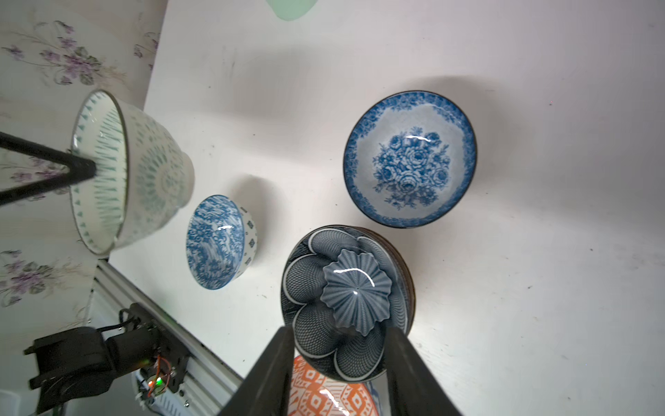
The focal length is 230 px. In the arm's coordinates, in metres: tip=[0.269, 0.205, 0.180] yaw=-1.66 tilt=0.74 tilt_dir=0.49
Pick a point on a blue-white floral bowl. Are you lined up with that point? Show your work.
Blue-white floral bowl: pixel (409, 153)
Spot straight below the gripper: (392, 291)
Offset right in the image ≈ 0.008 m
Offset up in the image ≈ 0.123 m
Image right, in the arm's axes = (cos(yaw), sin(yaw)) = (cos(-1.66), sin(-1.66)) = (-0.089, -0.996)
Image up, in the arm's axes = (-sin(yaw), cos(yaw)) = (0.996, -0.089)
Move = offset right × image right + offset up × image up = 0.008 × (-0.089, -0.996) + 0.123 × (0.996, -0.089) = (0.122, -0.019) m
New position = tip + move = (0.269, 0.205) + (0.122, -0.019) = (0.391, 0.186) m
Length of the move = √(0.122² + (-0.019)²) = 0.123 m
Lined up (within 0.02 m)? 0.123 ≥ 0.02, so no
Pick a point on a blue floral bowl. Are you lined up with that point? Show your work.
Blue floral bowl: pixel (347, 285)
Spot straight below the gripper: (392, 291)
Offset right in the image ≈ -0.050 m
Offset up in the image ≈ -0.003 m
Image right, in the arm's axes = (cos(yaw), sin(yaw)) = (cos(-1.66), sin(-1.66)) = (-0.089, -0.996)
Image up, in the arm's axes = (-sin(yaw), cos(yaw)) = (0.996, -0.089)
Move = offset right × image right + offset up × image up = -0.050 × (-0.089, -0.996) + (-0.003) × (0.996, -0.089) = (0.001, 0.050) m
New position = tip + move = (0.269, 0.205) + (0.001, 0.050) = (0.270, 0.255) m
Length of the move = √(0.001² + 0.050²) = 0.050 m
Lined up (within 0.02 m)? 0.050 ≥ 0.02, so no
